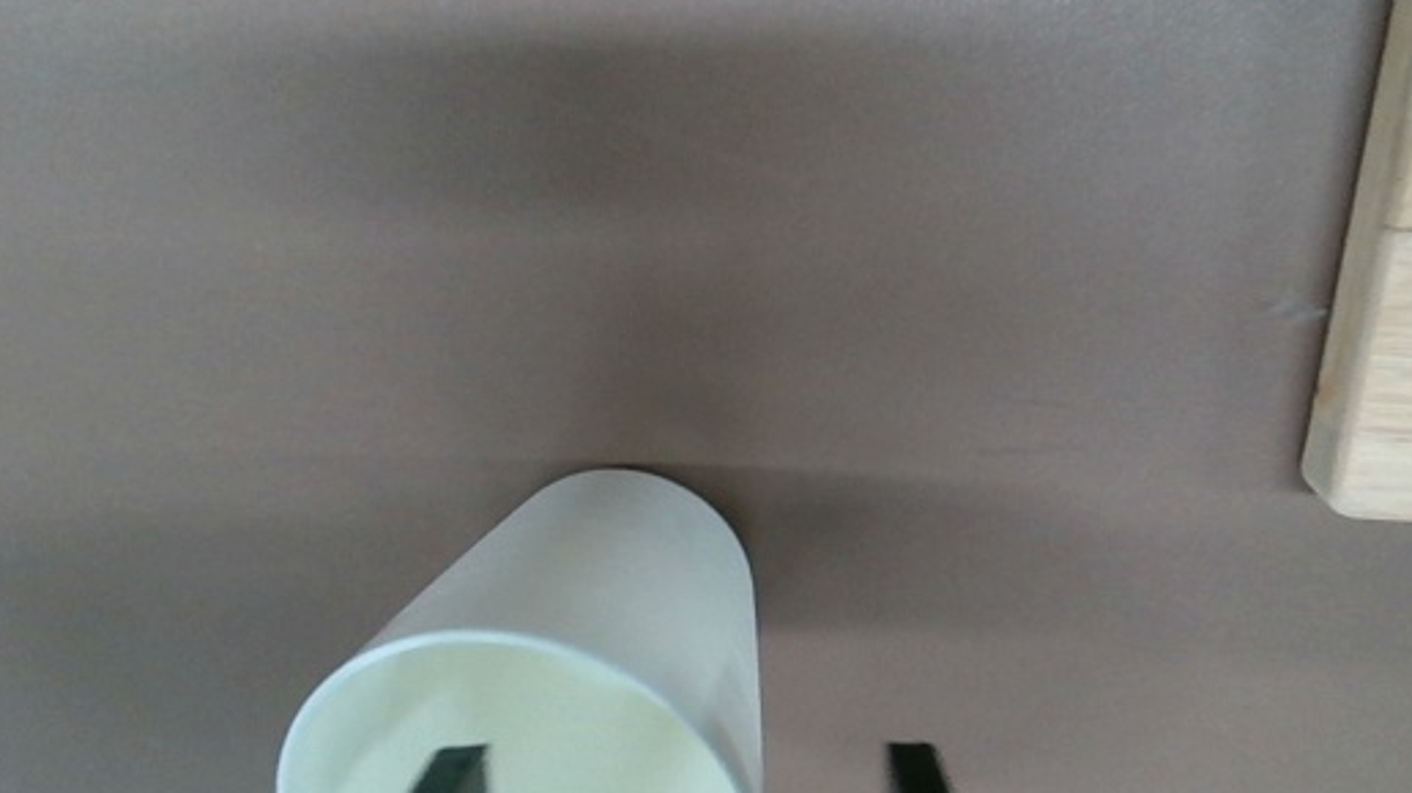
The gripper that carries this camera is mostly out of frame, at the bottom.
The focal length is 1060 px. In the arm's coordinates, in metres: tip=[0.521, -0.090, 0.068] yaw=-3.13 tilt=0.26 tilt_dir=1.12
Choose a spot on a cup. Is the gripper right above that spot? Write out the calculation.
Cup: pixel (581, 646)
Spot straight below the gripper: (732, 600)
Gap right in the picture ≈ -0.014 m
Gap up in the picture ≈ 0.029 m (as if seen from straight overhead; perspective puts the point's pixel below the landing spot)
Picture right, in the arm's axes = (cos(yaw), sin(yaw)) = (cos(-3.13), sin(-3.13)) = (-1.000, -0.012)
Picture up, in the arm's axes = (-sin(yaw), cos(yaw)) = (0.012, -1.000)
Move = gap right × picture right + gap up × picture up = -0.014 × (-1.000, -0.012) + 0.029 × (0.012, -1.000) = (0.014, -0.029) m
Target = tip + move = (0.521, -0.090) + (0.014, -0.029) = (0.535, -0.119) m
Distance to move = √(0.014² + (-0.029)²) = 0.032 m
Lined up (within 0.02 m)? 0.032 ≥ 0.02, so no
